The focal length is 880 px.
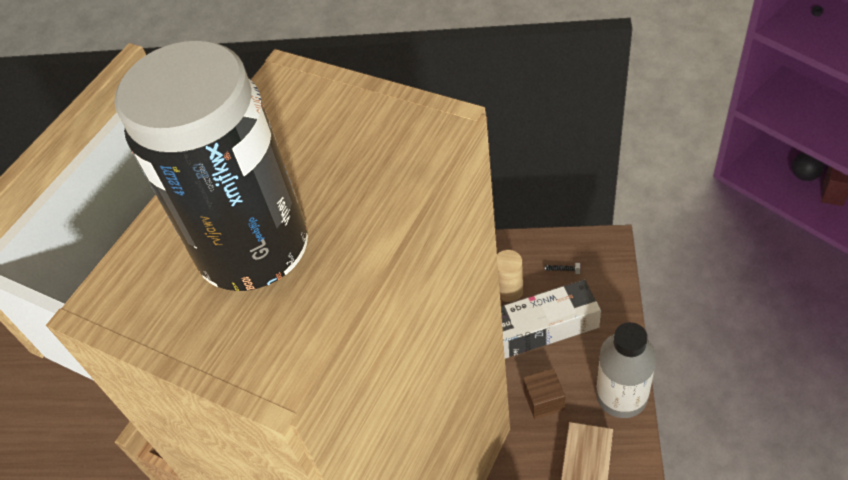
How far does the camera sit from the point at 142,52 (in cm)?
63.7

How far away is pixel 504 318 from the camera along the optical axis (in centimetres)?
93.3

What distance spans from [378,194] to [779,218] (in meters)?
1.720

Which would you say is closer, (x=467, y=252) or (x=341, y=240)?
(x=341, y=240)

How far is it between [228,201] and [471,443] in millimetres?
424

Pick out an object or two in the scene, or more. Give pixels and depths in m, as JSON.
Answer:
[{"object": "cylinder", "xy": [510, 275], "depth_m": 0.945}, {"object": "jar", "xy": [213, 163], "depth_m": 0.393}]

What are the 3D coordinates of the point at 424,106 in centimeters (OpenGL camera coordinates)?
(0.0, 8.3, -54.6)

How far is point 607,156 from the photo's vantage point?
4.021ft

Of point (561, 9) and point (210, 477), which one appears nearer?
point (210, 477)

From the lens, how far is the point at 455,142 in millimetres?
526

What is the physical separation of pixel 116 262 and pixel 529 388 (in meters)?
0.497

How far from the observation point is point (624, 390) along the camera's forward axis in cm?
84.3

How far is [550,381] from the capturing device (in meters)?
0.888

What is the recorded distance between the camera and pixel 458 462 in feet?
2.442

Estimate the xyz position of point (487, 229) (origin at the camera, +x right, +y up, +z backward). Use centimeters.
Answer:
(4.4, 0.7, -61.1)

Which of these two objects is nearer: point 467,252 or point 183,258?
point 183,258

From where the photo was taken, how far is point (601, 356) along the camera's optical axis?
2.760 feet

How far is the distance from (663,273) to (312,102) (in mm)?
1530
